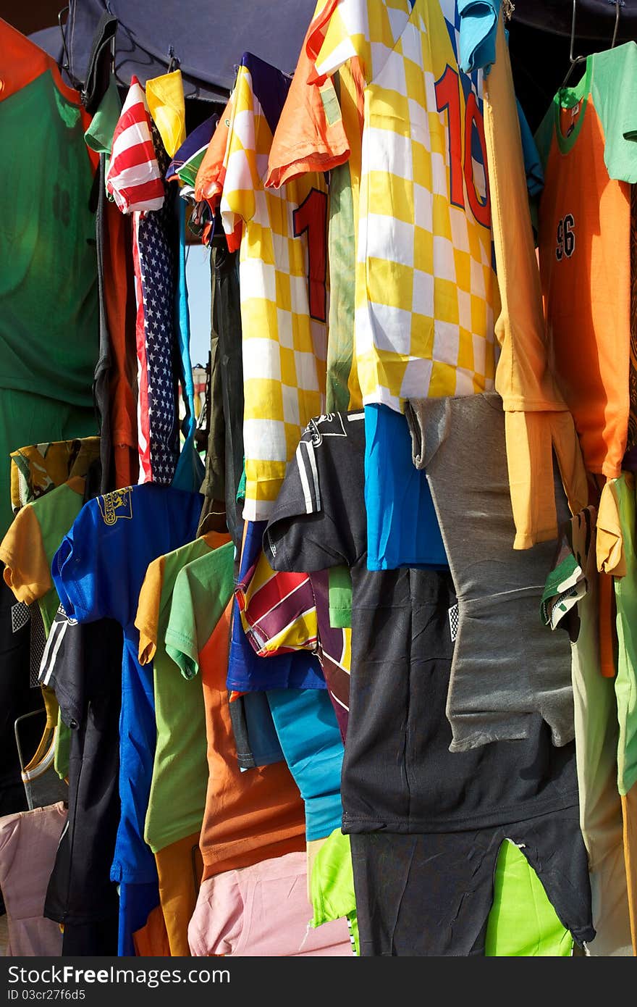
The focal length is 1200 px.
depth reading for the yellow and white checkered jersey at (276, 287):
1.70 m
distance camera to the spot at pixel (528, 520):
1.48 m
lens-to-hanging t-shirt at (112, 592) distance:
1.86 m
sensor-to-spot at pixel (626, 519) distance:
1.53 m
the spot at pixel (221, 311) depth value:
1.82 m
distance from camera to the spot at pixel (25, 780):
2.06 m
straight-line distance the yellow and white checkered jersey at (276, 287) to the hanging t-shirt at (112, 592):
0.54 m
